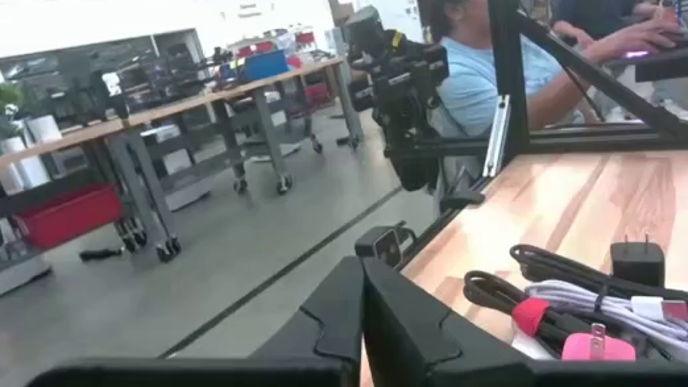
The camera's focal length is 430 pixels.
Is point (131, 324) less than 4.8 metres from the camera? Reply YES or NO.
YES
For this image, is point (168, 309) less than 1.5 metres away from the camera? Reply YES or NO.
NO
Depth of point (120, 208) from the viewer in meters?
2.48 metres
